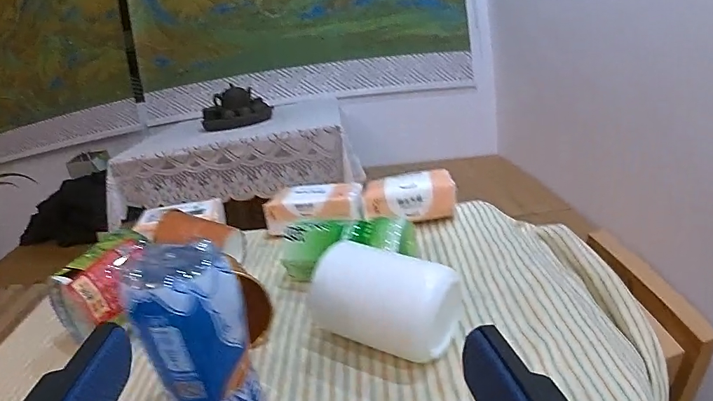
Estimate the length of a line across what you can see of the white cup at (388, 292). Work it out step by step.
Actual size ≈ 6.8 cm
Opposite edges: (370, 346), (402, 255)
Apparent size = sqrt((402 - 370)^2 + (346 - 255)^2) = 96 px
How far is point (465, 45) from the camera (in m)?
1.68
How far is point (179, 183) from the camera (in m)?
1.24
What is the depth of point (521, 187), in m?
1.42
